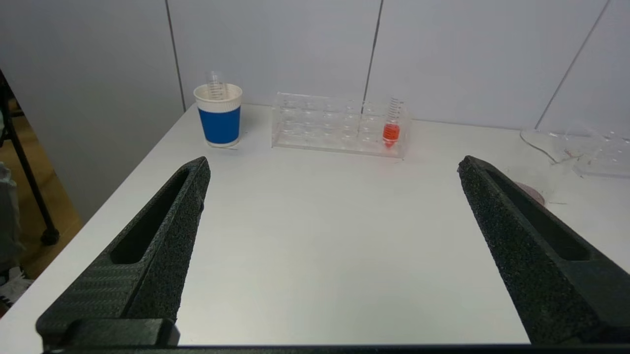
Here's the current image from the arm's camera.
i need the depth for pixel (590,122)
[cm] Roughly 69.7 cm from the viewpoint.
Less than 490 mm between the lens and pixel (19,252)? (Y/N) N
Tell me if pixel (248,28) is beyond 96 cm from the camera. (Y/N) N
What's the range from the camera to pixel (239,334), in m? Estimated at 0.297 m.
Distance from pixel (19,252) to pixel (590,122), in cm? ~161.6 cm
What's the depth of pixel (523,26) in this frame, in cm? It's roughly 58.4 cm from the lens.
